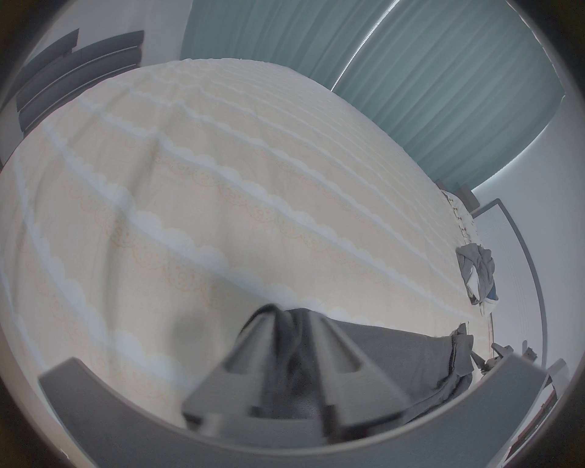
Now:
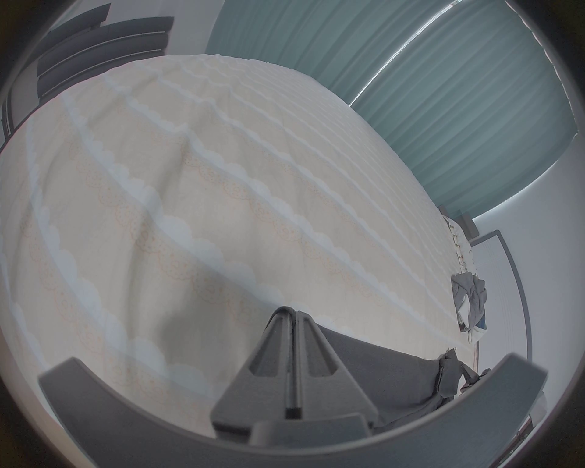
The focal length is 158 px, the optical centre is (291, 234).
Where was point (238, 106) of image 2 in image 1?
[208, 102]
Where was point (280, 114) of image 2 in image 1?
[252, 104]
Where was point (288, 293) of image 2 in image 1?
[266, 275]
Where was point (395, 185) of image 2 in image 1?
[384, 161]
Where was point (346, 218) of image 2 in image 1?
[329, 194]
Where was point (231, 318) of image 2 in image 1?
[204, 304]
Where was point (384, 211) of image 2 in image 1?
[374, 186]
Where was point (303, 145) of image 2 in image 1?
[278, 129]
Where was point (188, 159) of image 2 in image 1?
[159, 157]
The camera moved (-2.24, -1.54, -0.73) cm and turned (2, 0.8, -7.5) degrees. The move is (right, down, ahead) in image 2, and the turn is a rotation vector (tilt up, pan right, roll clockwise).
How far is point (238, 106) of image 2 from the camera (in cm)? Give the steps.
In image 1: (208, 102)
Lens distortion: too large to triangulate
Estimated depth ≈ 19.8 cm
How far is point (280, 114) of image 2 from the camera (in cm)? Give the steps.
In image 1: (252, 104)
Lens distortion: too large to triangulate
Estimated depth ≈ 24.7 cm
